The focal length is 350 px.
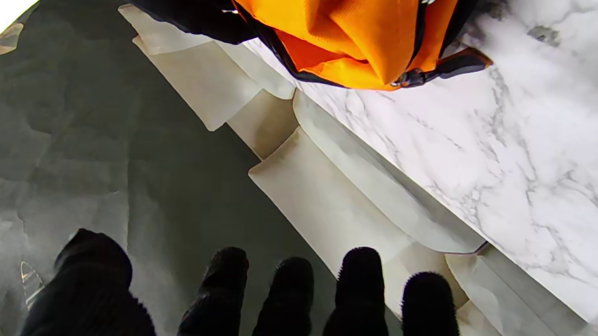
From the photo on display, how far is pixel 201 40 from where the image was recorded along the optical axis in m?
0.83

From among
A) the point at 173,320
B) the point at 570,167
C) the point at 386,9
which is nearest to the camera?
the point at 386,9

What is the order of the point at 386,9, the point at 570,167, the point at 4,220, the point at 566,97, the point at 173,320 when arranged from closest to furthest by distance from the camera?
1. the point at 386,9
2. the point at 566,97
3. the point at 570,167
4. the point at 173,320
5. the point at 4,220

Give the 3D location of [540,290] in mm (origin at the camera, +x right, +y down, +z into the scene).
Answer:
(368, 190, 568)

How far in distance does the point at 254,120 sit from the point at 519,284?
550 millimetres

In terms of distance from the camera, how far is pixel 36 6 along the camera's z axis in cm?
92.3

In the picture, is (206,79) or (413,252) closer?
(413,252)

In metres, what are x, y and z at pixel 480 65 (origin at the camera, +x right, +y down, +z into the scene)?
(0.092, -0.052, 0.200)

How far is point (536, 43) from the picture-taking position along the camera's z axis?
6.93 inches

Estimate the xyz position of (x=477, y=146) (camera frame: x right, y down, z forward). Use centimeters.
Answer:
(12.9, -1.5, 27.6)

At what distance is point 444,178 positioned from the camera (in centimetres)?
36.4

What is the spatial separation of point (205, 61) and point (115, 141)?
27.2 cm

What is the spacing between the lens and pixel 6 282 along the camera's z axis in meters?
0.68

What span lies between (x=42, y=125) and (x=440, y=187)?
86.2cm

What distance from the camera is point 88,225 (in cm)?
67.9

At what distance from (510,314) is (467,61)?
0.52 m

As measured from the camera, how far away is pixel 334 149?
691mm

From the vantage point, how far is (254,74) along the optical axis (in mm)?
777

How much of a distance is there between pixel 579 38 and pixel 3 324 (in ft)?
3.19

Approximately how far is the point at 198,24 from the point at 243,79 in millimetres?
511

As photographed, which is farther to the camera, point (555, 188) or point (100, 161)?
point (100, 161)

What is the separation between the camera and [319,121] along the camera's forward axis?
70.6 cm

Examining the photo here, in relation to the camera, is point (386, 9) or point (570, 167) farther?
point (570, 167)
